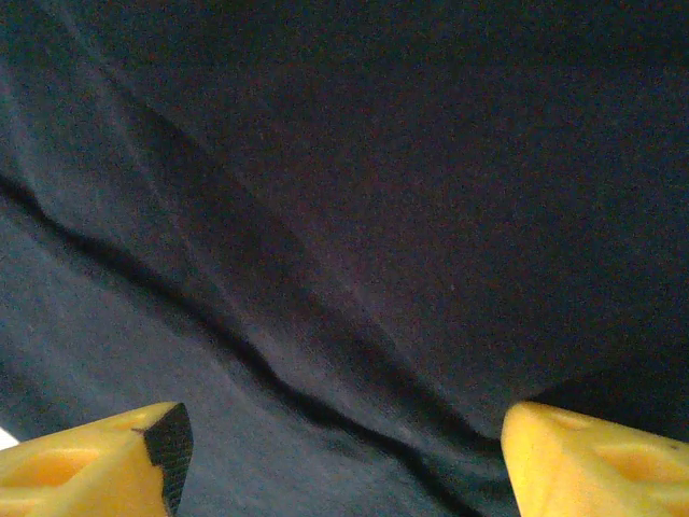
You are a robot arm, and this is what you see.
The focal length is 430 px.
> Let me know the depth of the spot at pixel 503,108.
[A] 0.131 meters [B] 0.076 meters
B
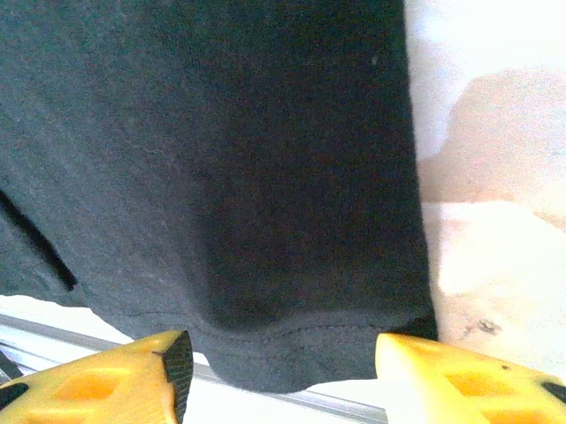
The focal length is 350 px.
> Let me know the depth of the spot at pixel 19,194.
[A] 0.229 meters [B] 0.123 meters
B
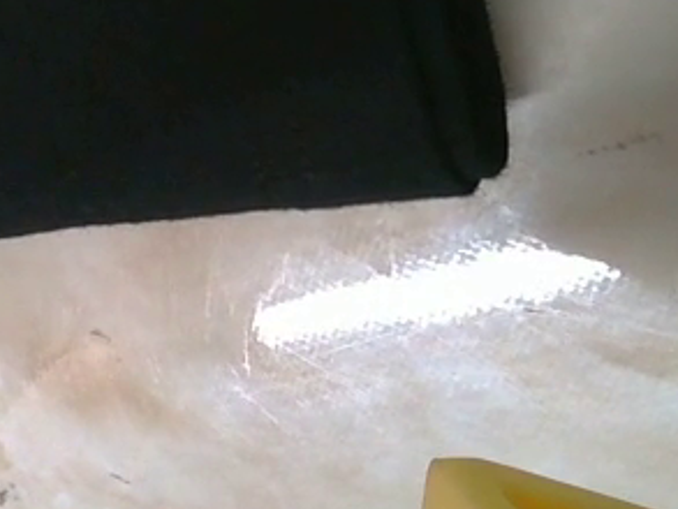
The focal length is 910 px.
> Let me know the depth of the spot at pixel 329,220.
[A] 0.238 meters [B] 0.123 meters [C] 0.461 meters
B
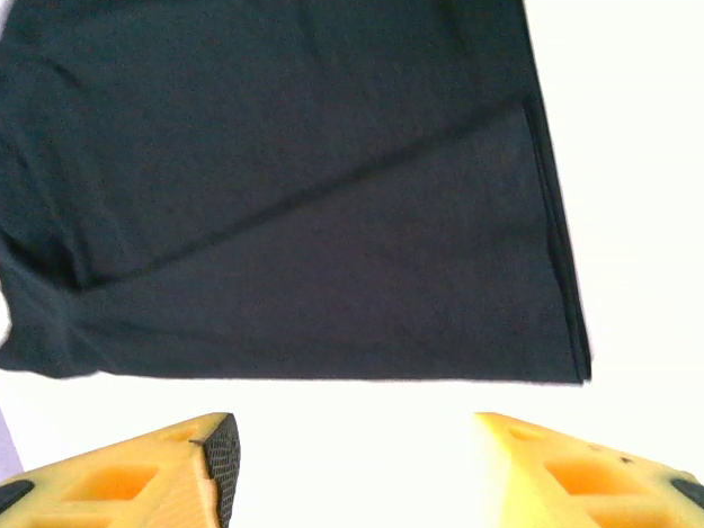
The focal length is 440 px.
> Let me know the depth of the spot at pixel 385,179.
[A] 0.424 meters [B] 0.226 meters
B
